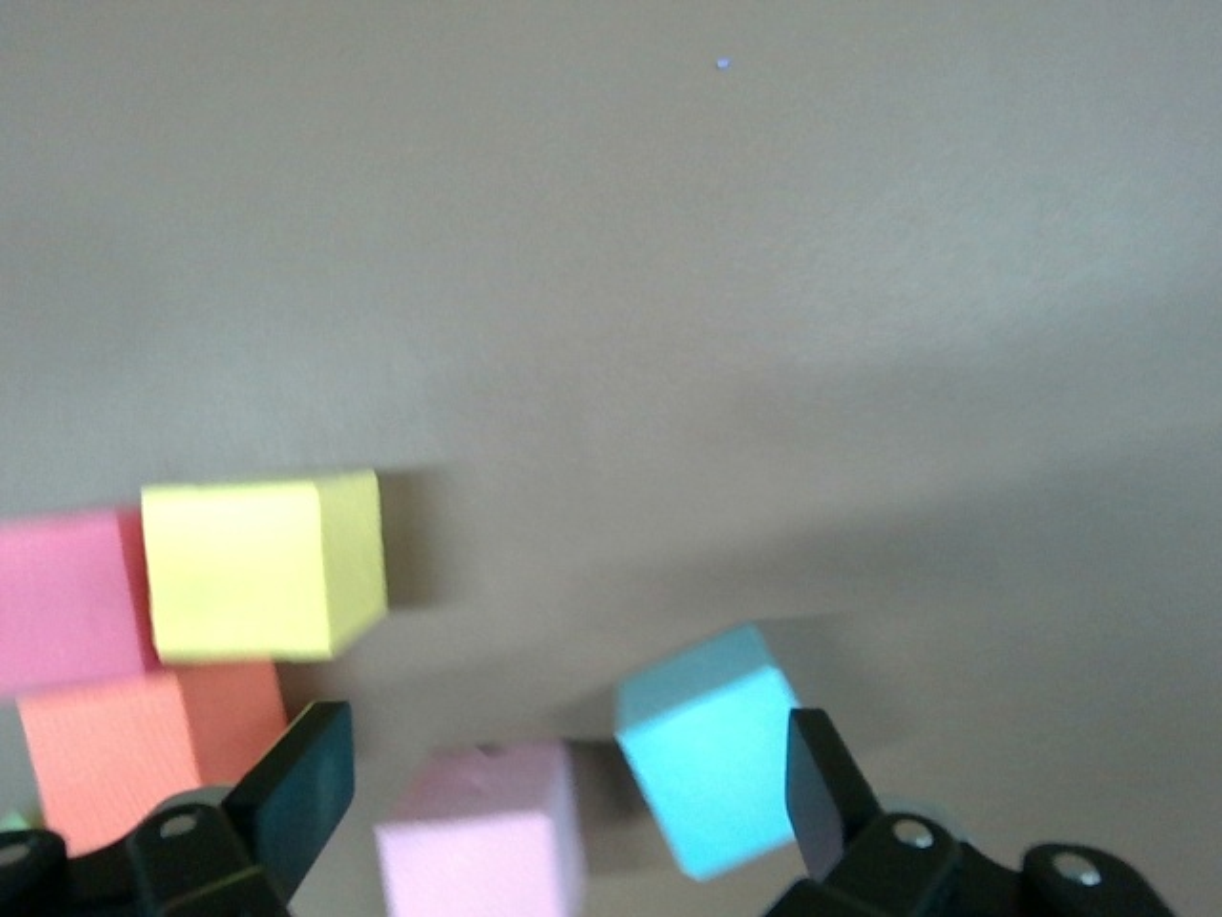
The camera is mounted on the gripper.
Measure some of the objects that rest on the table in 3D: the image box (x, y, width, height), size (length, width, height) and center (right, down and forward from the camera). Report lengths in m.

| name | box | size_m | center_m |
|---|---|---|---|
| yellow cube | [141, 472, 247, 191] | [0.066, 0.062, 0.059] | [-0.127, 0.038, 0.285] |

